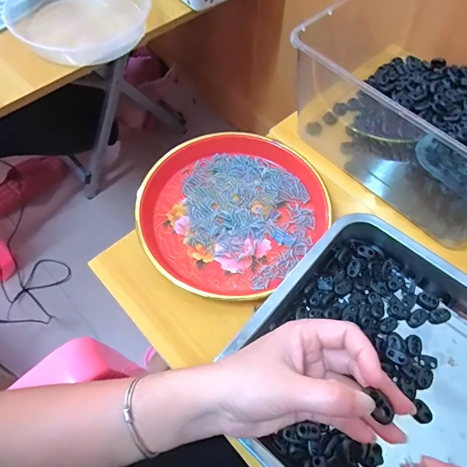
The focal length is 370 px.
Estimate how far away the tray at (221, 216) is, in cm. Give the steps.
Endpoints: (134, 215), (332, 215)
Physical size ~ 23.2 cm
Size in the image = 332 - 134 = 198 px
Depth = focal length * physical size / size in the image = 370 * 23.2 / 198 = 43.4 cm
